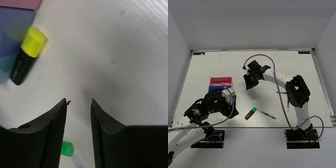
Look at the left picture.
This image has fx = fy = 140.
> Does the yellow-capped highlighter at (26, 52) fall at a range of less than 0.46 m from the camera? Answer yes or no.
yes
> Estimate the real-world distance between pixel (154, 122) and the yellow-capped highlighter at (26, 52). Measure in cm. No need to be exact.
20 cm
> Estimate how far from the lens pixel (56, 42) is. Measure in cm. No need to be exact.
19 cm
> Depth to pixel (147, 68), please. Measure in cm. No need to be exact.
16 cm
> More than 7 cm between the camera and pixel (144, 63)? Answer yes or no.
yes
